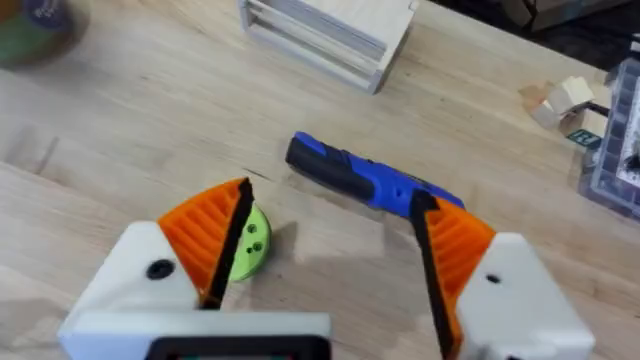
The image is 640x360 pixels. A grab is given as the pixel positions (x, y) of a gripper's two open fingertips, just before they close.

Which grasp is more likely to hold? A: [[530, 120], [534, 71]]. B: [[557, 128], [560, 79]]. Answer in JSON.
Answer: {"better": "B", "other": "slips"}

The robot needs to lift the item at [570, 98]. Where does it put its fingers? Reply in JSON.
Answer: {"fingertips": [[544, 85], [573, 121]]}

